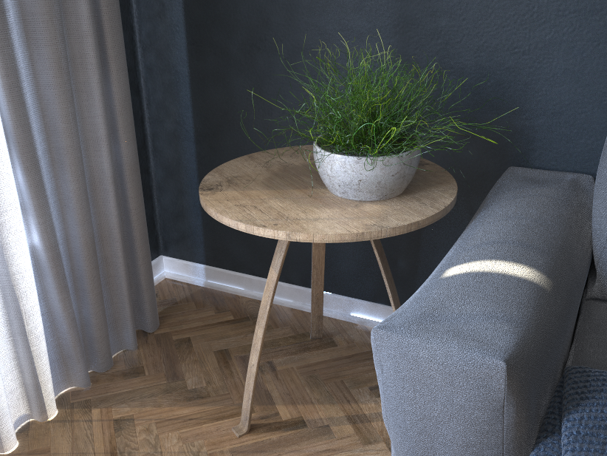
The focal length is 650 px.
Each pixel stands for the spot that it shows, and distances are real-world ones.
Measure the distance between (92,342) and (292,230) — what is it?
85 cm

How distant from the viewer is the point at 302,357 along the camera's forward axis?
6.33 feet

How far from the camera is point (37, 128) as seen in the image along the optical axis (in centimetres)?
155

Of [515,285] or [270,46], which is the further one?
[270,46]

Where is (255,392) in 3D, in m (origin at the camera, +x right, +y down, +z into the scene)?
(-0.13, 0.45, 1.79)

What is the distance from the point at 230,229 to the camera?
2199 millimetres

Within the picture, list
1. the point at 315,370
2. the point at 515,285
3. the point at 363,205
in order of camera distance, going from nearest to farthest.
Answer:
the point at 515,285, the point at 363,205, the point at 315,370

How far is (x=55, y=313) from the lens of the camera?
1687mm

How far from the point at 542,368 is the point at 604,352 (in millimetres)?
248

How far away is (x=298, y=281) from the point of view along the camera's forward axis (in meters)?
2.16

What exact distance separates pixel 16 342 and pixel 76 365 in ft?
0.72

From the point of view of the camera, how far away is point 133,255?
1943 millimetres

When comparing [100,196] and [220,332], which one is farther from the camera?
[220,332]

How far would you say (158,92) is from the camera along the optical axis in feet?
6.94

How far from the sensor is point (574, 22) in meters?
1.53

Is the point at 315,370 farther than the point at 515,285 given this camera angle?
Yes

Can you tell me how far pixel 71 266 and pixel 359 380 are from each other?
0.85 meters

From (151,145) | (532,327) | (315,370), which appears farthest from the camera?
(151,145)

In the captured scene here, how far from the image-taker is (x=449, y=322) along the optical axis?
1.01 meters

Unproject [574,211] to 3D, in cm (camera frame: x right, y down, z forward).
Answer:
(59, -4, 145)

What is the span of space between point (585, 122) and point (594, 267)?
0.36m

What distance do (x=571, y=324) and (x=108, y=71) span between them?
1263 mm

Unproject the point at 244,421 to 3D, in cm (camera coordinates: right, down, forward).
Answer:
(-15, 49, 164)
